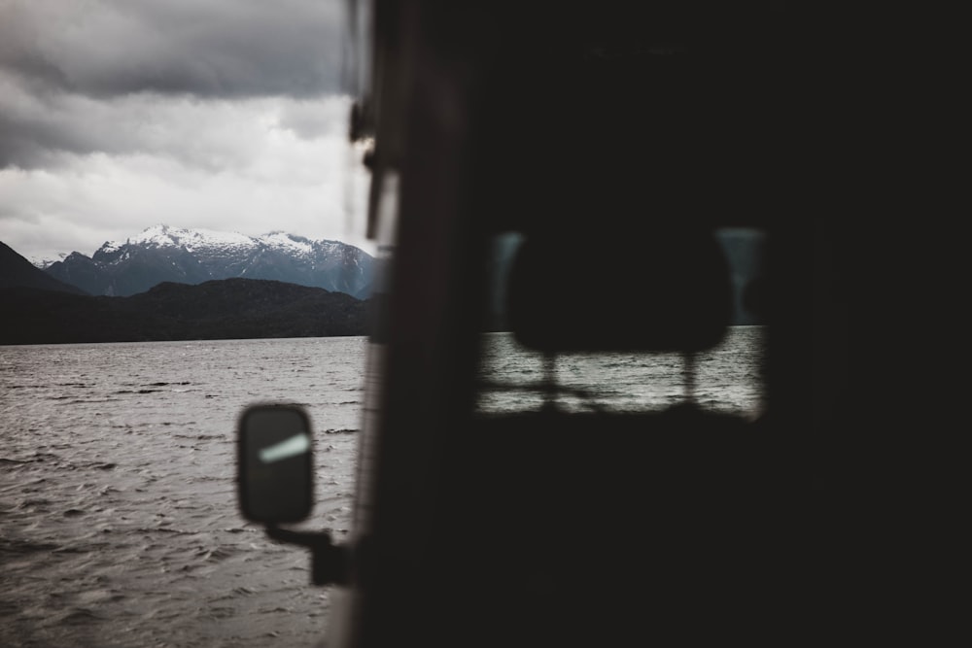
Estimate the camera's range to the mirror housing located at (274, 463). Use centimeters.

Approximately 152.0 centimeters.

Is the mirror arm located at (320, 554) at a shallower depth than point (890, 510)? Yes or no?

No.

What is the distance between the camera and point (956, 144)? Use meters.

Approximately 1.257 meters.

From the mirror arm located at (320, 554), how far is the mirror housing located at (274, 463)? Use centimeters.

Approximately 23.9 centimeters.

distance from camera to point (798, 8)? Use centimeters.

Approximately 126.9 centimeters.

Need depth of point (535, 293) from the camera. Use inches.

Approximately 63.4 inches.

